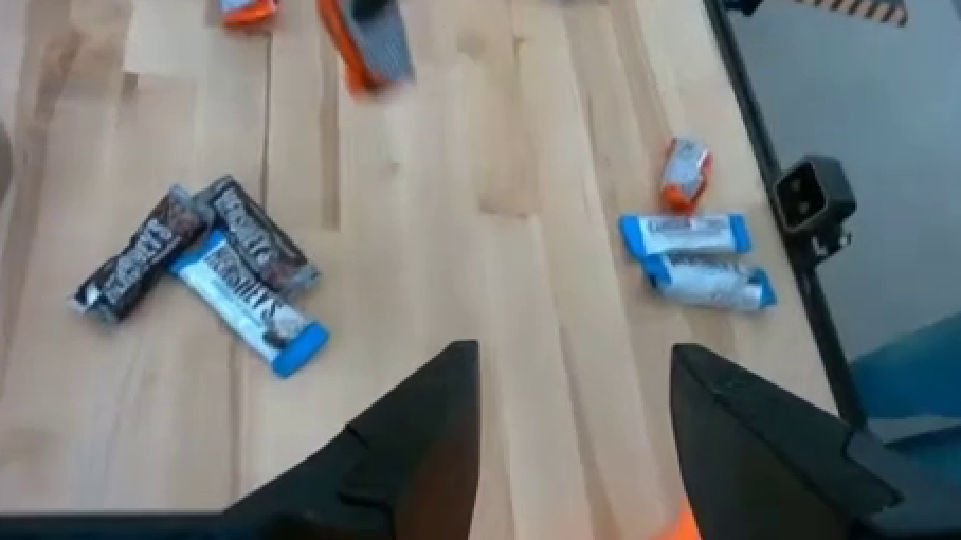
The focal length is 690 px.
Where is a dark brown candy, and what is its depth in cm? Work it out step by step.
Location: (117, 286)
Edge pixels: (90, 314), (197, 202)
Size in the image = √((197 - 90)² + (314 - 202)²) = 155 px
Real size ≈ 7.9 cm
Distance = focal length × real size / size in the image = 690 × 7.9 / 155 = 35.2 cm
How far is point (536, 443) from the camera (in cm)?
39.2
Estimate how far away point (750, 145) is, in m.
0.543
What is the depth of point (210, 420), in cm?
35.1
